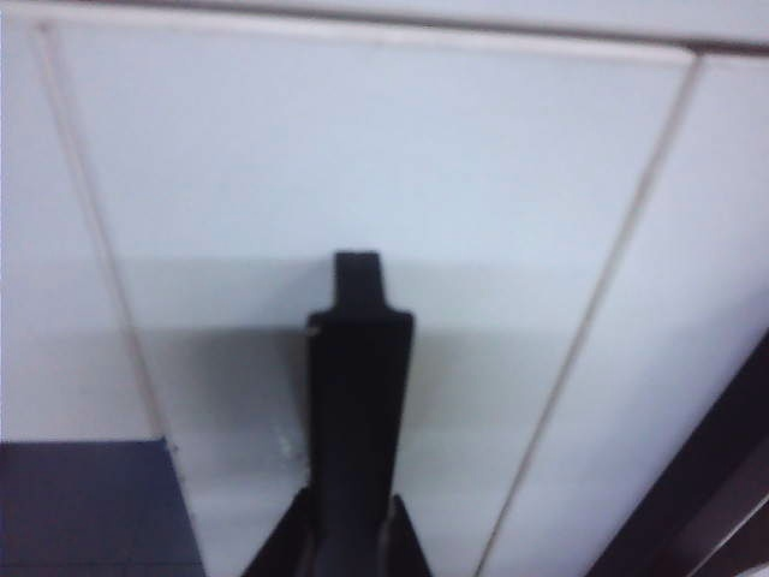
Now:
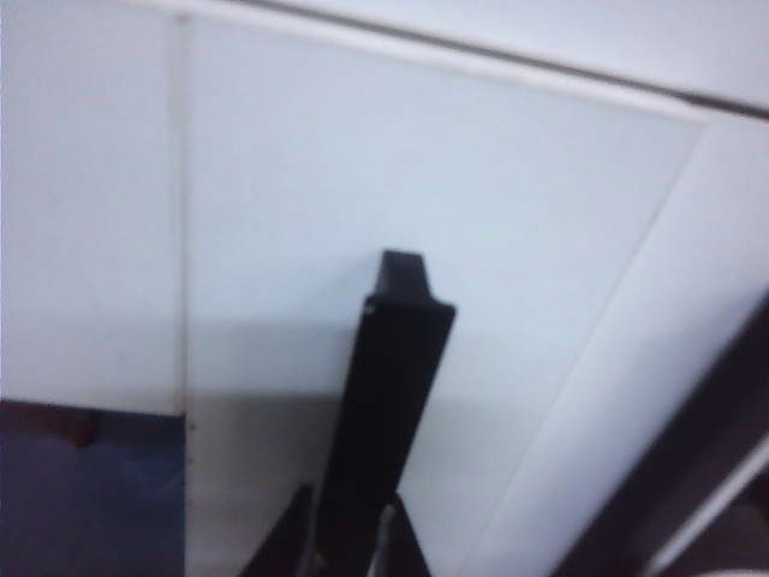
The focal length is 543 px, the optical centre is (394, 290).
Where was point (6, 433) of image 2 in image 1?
out of view
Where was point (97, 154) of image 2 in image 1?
out of view
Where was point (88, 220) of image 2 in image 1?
out of view
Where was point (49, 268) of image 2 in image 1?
out of view
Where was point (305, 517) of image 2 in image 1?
on the gripper
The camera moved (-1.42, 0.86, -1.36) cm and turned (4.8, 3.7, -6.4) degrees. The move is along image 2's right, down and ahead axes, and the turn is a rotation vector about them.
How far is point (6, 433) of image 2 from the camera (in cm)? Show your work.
In image 1: out of view, so can't triangulate
Estimated depth ≈ 12.6 cm
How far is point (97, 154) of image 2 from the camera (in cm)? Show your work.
In image 1: out of view, so can't triangulate
Estimated depth ≈ 8.1 cm
